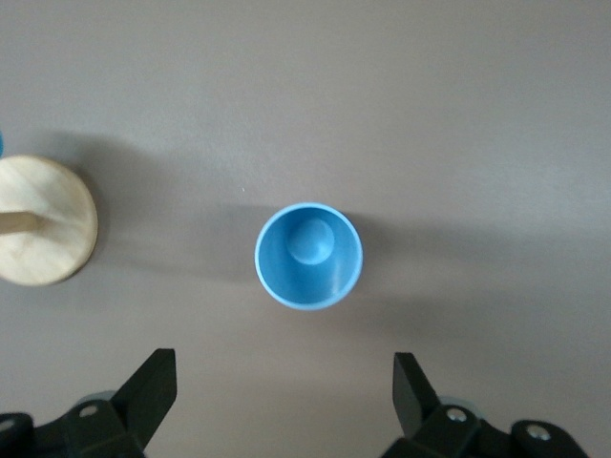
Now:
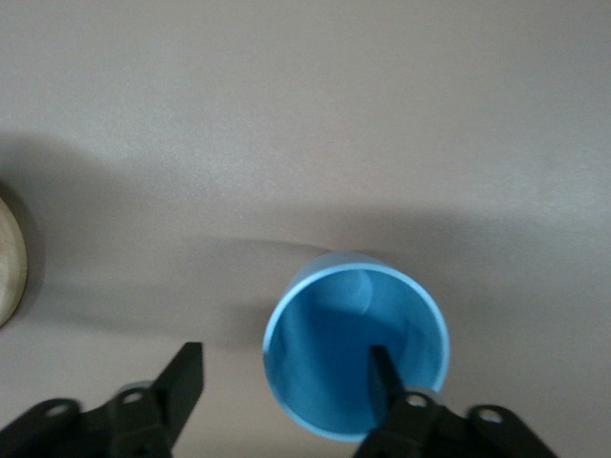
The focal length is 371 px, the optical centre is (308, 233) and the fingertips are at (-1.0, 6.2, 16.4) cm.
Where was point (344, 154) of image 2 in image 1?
[313, 145]
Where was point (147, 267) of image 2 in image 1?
[180, 226]
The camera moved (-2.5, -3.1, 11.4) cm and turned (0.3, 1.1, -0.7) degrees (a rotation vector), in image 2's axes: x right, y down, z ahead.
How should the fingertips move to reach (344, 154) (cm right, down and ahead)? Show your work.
Match in image 1: (313, 145)
Lens distortion: small
Without the rotation = (313, 145) rotated by (-0.3, -1.1, 0.7) degrees = (307, 147)
Shift in x = 307 − 344 = -37 px
Pixels from centre = 307 − 308 = -1 px
Depth = (focal length × move right − pixels from centre × move ahead) / shift = (371 × (-2.5) − (-1) × 11.4) / (-37) = (-927.5 − (-11.4)) / (-37) = -916.1 / (-37) = 24.8 cm
Right of the camera = (x − centre x) × depth / focal length = (344 − 308) × 24.8 / 371 = 2.4 cm
Down from the camera = (y − centre y) × depth / focal length = (154 − 233) × 24.8 / 371 = -5.3 cm
From the fingertips = (right, down, depth) − fingertips = (2.4, -5.3, 24.8) − (-1.0, 6.2, 16.4) = (3.4, -11.5, 8.4) cm
Between the fingers? no
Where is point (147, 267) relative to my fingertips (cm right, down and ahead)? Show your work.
Match in image 1: (180, 226)
Lens distortion: small
Without the rotation = (180, 226) rotated by (-0.3, -1.1, 0.7) degrees = (172, 226)
Shift in y = 226 − 267 = -41 px
Pixels from centre = 226 − 233 = -7 px
Depth = (focal length × move down − pixels from centre × move ahead) / shift = (371 × (-3.1) − (-7) × 11.4) / (-41) = (-1150.1 − (-79.8)) / (-41) = -1070.3 / (-41) = 26.1 cm
Right of the camera = (x − centre x) × depth / focal length = (147 − 308) × 26.1 / 371 = -11.3 cm
Down from the camera = (y − centre y) × depth / focal length = (267 − 233) × 26.1 / 371 = 2.4 cm
From the fingertips = (right, down, depth) − fingertips = (-11.3, 2.4, 26.1) − (-1.0, 6.2, 16.4) = (-10.3, -3.8, 9.7) cm
Between the fingers? no
